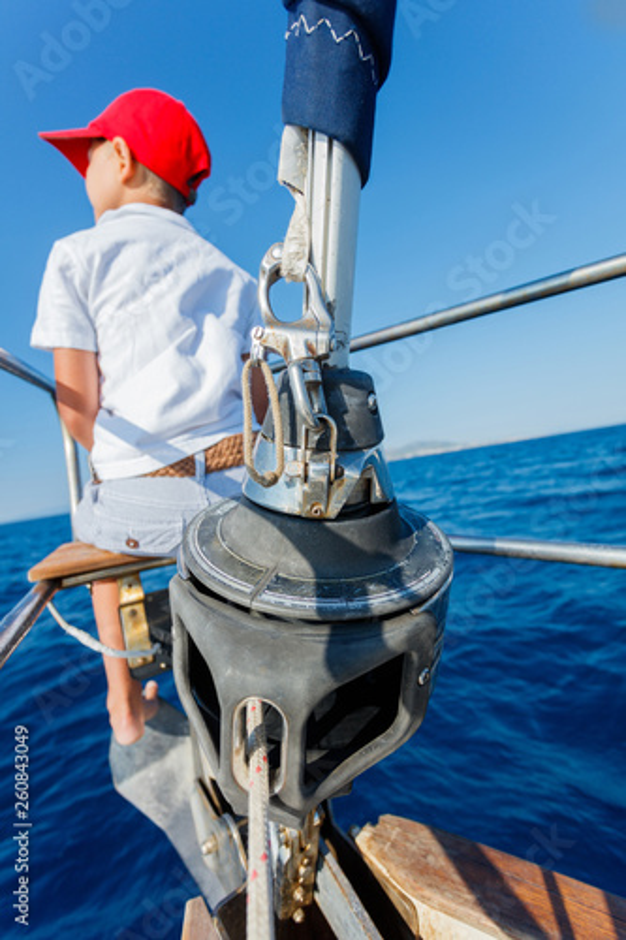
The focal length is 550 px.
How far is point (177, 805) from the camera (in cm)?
98.2
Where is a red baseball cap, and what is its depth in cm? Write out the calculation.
Location: (145, 138)
Opposite edges: (40, 134), (209, 153)
Apparent size = sqrt((209 - 40)**2 + (153 - 134)**2) = 170 px
Physical size ~ 25.0 cm
Depth = focal length * physical size / apparent size = 550 * 25.0 / 170 = 80.9 cm
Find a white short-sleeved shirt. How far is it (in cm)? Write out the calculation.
Location: (151, 333)
Opposite edges: (121, 209), (179, 457)
Apparent size = sqrt((179 - 121)**2 + (457 - 209)**2) = 255 px
Physical size ~ 36.3 cm
Depth = focal length * physical size / apparent size = 550 * 36.3 / 255 = 78.3 cm
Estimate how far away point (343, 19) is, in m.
0.464
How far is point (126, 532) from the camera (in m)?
0.799
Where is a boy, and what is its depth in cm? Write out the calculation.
Location: (145, 348)
Opposite edges: (140, 732), (145, 89)
Apparent size = sqrt((145 - 140)**2 + (732 - 89)**2) = 643 px
Physical size ~ 93.0 cm
Depth = focal length * physical size / apparent size = 550 * 93.0 / 643 = 79.5 cm
